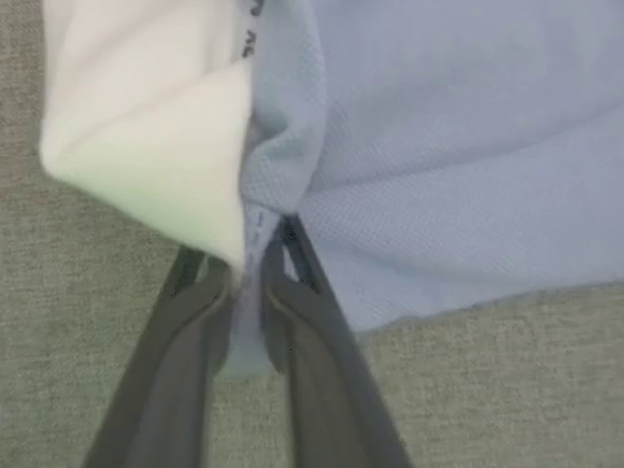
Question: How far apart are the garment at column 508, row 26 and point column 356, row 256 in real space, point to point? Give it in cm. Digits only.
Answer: 6

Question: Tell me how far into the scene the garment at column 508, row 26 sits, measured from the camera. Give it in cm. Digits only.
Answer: 12

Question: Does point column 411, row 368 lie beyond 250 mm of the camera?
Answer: No

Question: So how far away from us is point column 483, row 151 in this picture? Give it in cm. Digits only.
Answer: 13

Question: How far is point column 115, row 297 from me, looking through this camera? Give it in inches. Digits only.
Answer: 5

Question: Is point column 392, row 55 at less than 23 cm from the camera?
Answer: Yes

